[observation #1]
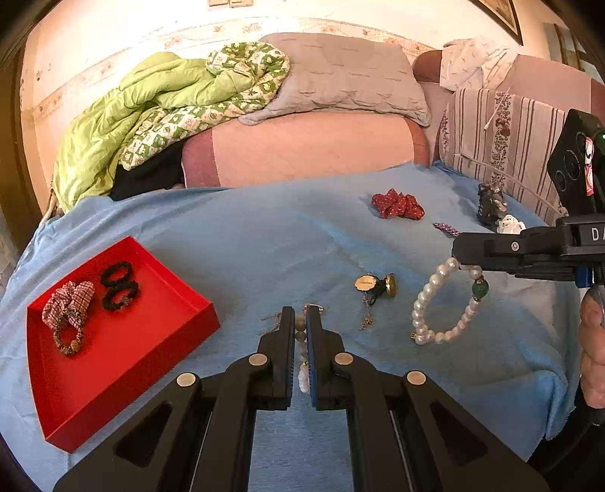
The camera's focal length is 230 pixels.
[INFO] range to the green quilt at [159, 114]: 50 centimetres.
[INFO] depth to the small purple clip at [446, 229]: 35 centimetres.
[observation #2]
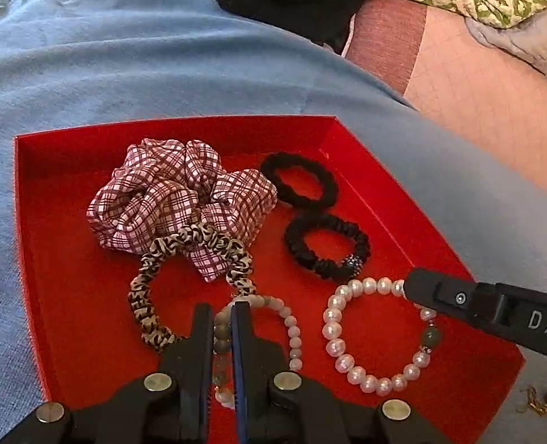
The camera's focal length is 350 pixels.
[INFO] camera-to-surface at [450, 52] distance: 48 centimetres.
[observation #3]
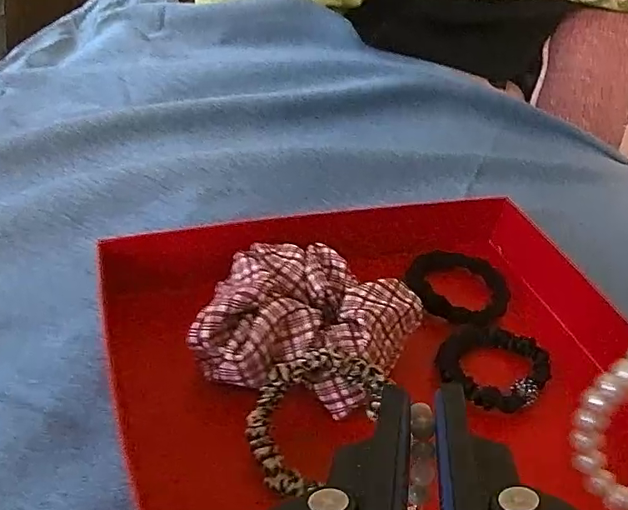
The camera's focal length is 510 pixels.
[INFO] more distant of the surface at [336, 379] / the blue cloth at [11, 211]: The blue cloth at [11, 211].
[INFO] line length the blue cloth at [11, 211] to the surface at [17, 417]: 13 centimetres.
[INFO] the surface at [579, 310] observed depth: 25 centimetres.
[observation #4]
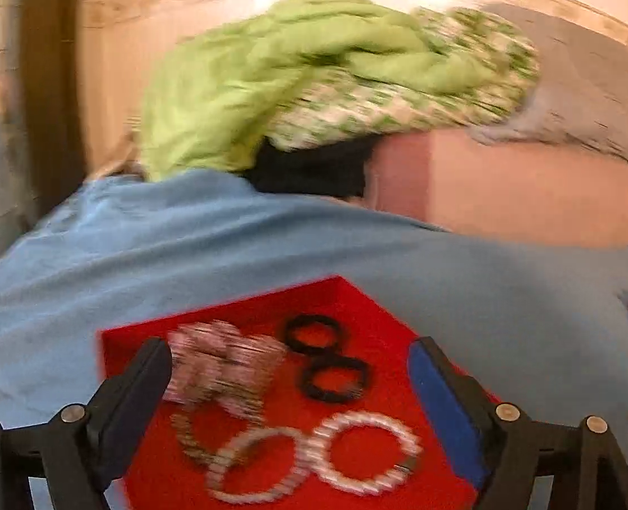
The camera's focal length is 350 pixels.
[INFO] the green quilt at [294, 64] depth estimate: 59 centimetres.
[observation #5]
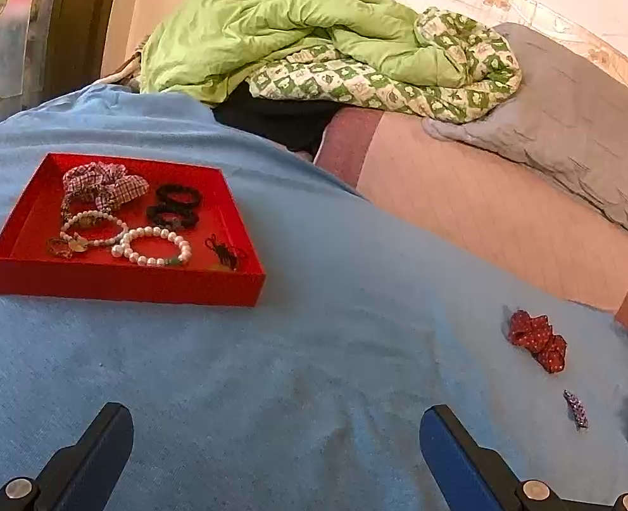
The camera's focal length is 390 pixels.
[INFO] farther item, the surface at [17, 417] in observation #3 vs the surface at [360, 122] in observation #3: The surface at [360, 122] in observation #3.
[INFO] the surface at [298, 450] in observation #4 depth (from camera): 20 centimetres.
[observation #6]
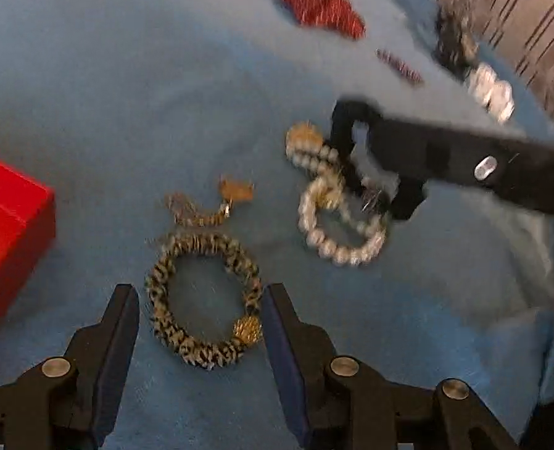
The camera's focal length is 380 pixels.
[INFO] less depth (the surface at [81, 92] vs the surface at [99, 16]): The surface at [81, 92].
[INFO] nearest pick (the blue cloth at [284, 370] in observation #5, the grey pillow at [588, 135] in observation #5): The blue cloth.
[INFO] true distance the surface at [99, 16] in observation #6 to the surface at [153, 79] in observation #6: 9 centimetres.
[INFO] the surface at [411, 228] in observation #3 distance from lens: 28 centimetres.
